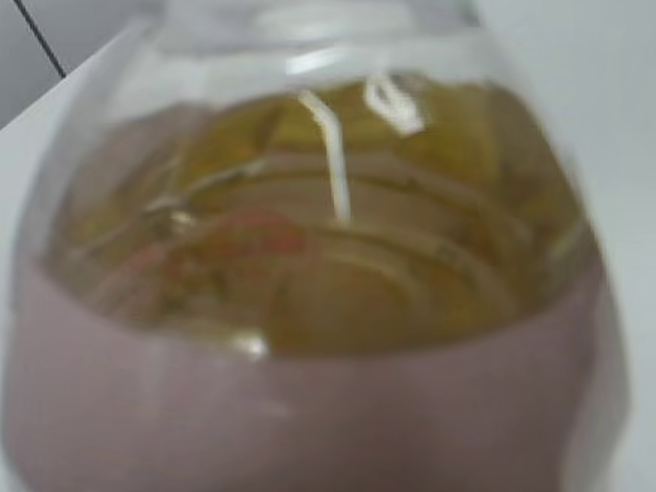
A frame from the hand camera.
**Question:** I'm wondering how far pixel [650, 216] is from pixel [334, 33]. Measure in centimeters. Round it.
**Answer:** 23cm

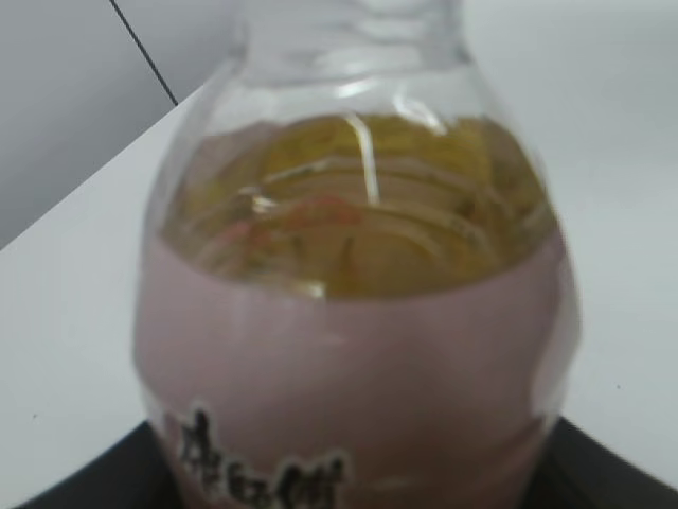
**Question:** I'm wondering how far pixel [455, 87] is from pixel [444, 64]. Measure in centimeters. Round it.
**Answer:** 3cm

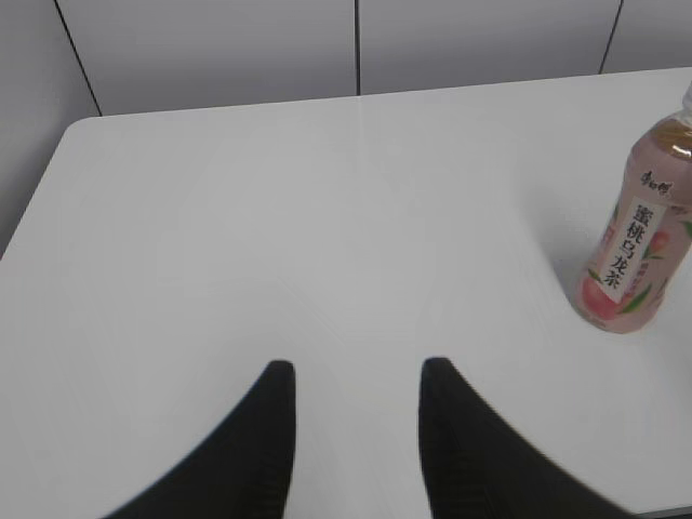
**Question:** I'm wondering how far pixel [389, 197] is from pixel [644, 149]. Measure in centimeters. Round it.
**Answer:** 26cm

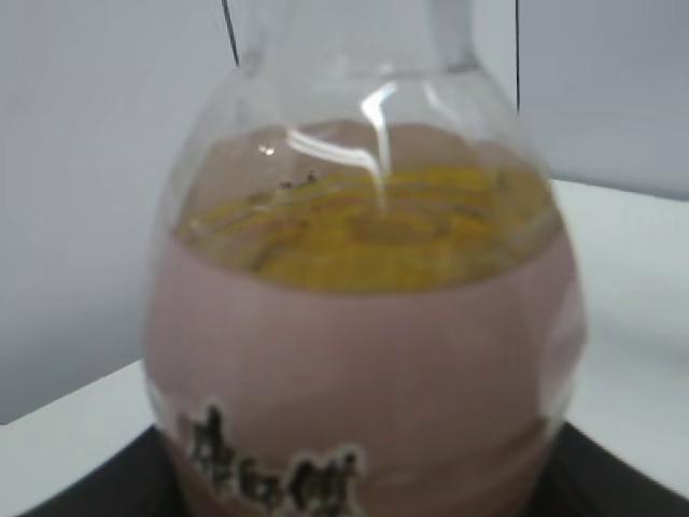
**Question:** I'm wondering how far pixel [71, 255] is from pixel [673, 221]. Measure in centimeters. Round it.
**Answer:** 62cm

